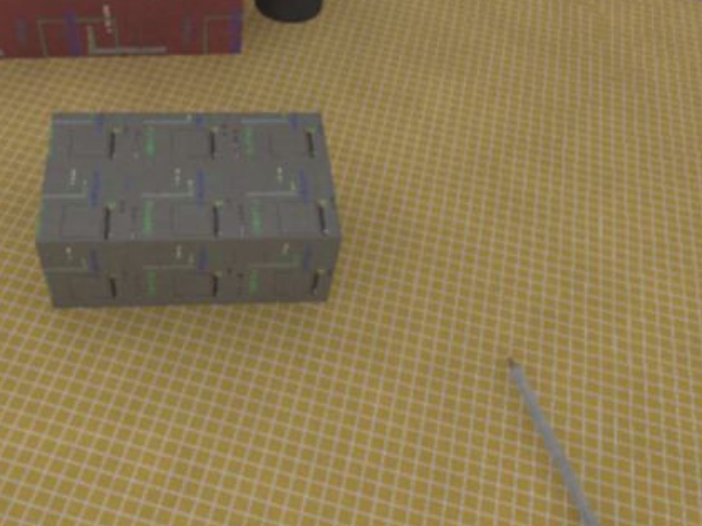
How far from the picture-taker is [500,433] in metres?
0.454

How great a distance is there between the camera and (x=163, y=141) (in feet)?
1.497

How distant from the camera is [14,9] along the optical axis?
1.771ft

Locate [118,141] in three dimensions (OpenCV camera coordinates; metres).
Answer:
(-0.141, -0.073, 0.451)

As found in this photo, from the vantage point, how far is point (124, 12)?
0.562m

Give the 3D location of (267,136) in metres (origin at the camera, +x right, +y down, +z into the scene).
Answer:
(-0.053, -0.078, 0.472)

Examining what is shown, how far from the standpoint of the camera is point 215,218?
0.428 m

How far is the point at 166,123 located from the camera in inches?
18.34

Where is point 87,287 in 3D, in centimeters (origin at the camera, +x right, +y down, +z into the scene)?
(-15.4, 1.4, 43.9)

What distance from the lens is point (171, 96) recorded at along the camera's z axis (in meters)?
0.576

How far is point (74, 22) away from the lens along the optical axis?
55.9 cm

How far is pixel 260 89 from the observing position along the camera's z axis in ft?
1.950
